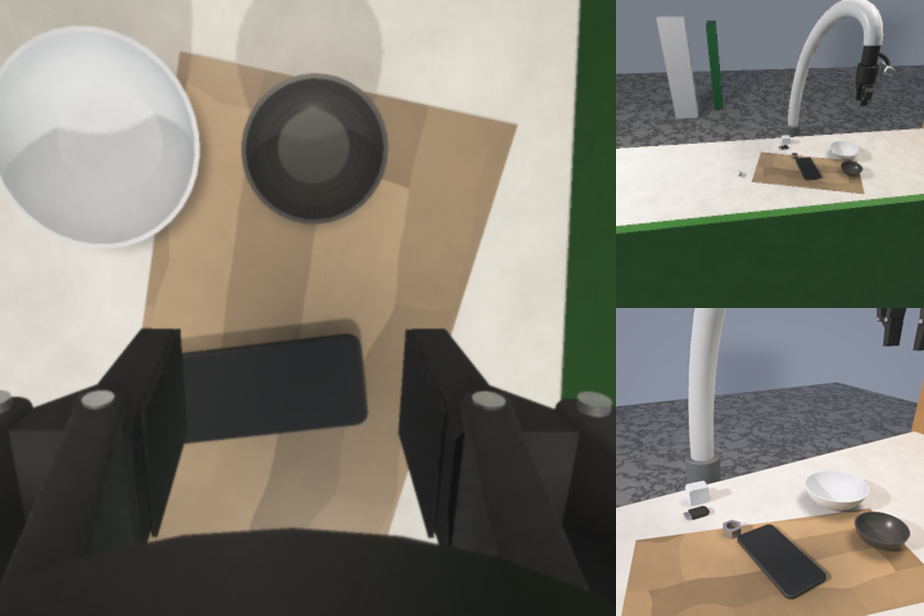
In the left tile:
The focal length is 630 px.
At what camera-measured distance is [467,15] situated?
40.3 cm

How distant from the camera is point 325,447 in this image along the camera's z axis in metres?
0.506

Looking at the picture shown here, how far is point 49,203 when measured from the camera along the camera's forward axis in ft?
1.354

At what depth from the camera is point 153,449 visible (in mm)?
98

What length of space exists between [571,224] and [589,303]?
14.8 centimetres

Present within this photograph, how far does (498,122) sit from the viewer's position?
16.71 inches

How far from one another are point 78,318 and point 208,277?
106 mm

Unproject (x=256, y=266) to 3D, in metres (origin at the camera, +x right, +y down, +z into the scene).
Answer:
(-0.037, -0.030, 0.455)

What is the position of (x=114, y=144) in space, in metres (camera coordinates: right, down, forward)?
(-0.132, -0.111, 0.421)

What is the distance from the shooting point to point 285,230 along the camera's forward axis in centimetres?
44.7

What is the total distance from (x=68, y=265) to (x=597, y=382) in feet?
3.070

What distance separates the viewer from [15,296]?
1.512 ft

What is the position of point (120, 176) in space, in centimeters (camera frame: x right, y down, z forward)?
(-12.9, -9.1, 42.8)

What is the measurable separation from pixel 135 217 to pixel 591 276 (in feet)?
2.889

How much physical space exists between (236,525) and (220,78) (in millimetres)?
357

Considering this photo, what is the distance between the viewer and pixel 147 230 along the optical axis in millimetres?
405

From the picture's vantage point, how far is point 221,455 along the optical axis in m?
0.508
